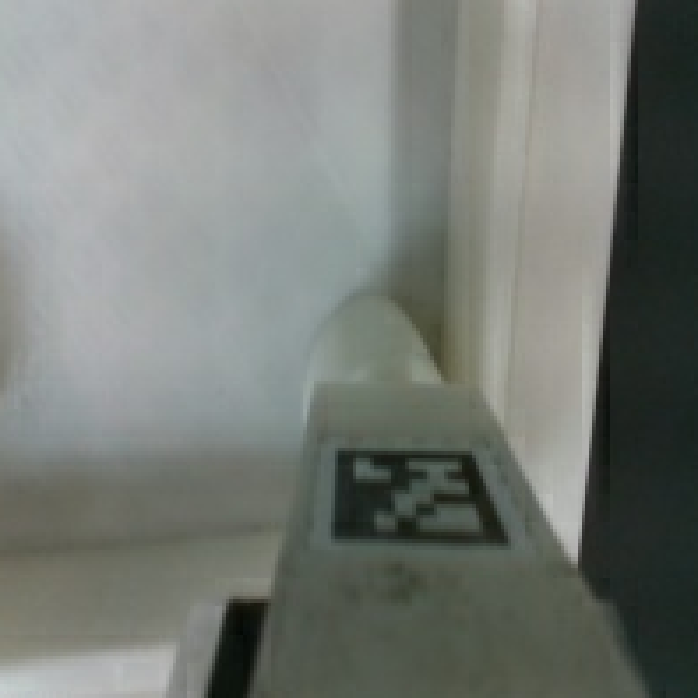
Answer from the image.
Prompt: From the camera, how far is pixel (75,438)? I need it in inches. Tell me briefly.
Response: From where the picture was taken, pixel (75,438) is about 5.2 in away.

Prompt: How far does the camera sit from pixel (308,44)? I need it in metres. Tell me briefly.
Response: Pixel (308,44) is at a depth of 0.124 m.

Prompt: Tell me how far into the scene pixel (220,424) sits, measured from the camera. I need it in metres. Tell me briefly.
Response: The depth of pixel (220,424) is 0.136 m.

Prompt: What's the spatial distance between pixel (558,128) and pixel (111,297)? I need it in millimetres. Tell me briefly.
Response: The vector from pixel (558,128) to pixel (111,297) has a length of 99 mm.

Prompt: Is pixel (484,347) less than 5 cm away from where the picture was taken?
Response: No

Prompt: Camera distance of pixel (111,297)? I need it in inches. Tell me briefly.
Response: The camera is separated from pixel (111,297) by 5.0 in.

